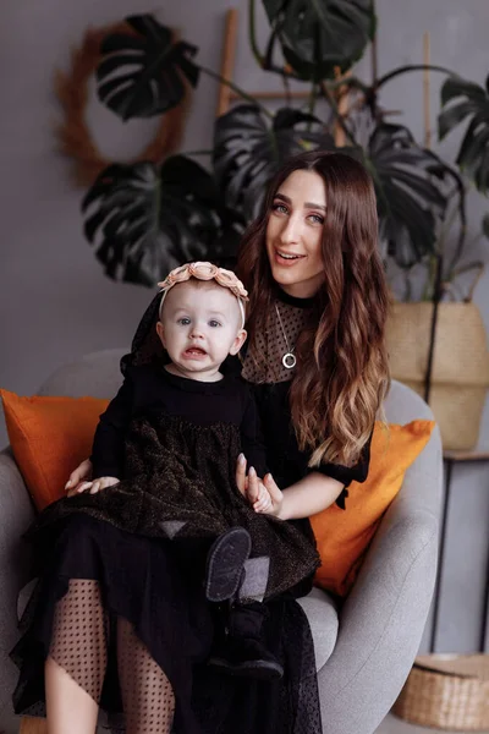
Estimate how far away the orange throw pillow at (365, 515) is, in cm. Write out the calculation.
Edge pixels: (418, 419), (327, 591)
True size: about 39.5 cm
Size in the image = sqrt((418 - 327)^2 + (591 - 419)^2) = 195 px
Focal length: about 940 px
Distance = focal length * true size / size in the image = 940 * 39.5 / 195 = 190.4 cm
